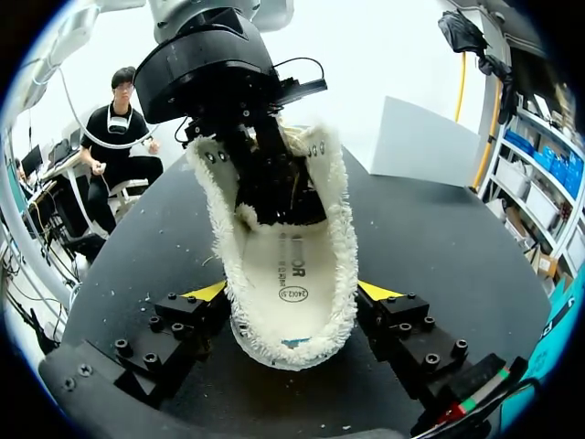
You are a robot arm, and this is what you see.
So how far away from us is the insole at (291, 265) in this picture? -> 0.131 m.
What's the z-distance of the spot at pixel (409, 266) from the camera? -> 0.154 m.
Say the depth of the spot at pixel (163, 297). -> 0.113 m.
